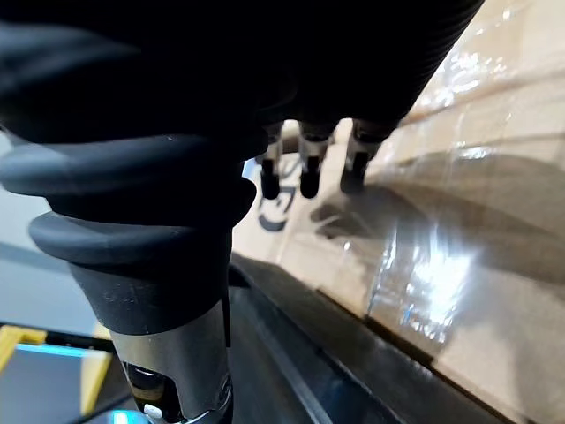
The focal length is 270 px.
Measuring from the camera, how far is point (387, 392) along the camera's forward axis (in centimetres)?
7.8

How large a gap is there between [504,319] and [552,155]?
0.061 m

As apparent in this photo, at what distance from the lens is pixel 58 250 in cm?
6.4

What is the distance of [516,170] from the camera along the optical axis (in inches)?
4.13

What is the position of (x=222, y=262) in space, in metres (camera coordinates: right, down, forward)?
(-0.016, 0.011, 0.077)

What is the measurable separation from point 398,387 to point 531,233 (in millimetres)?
72

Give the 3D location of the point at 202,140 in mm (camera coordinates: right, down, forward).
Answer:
(-16, -17, 56)

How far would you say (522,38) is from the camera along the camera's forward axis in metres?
0.115

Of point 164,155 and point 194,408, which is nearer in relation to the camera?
point 164,155

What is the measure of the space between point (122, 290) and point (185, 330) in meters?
0.024

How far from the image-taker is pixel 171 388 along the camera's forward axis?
85 mm

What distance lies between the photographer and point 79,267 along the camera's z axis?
0.071 meters

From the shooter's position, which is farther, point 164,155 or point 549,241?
point 549,241

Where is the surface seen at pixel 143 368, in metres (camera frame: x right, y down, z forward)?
(-0.041, 0.044, 0.082)

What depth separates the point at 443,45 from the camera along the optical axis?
61mm

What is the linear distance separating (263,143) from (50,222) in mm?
57

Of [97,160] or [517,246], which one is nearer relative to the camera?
[97,160]

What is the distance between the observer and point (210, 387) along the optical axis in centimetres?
9.3

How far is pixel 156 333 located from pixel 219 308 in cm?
1.9

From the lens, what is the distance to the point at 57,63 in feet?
0.131

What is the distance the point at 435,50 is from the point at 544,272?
8.1 cm
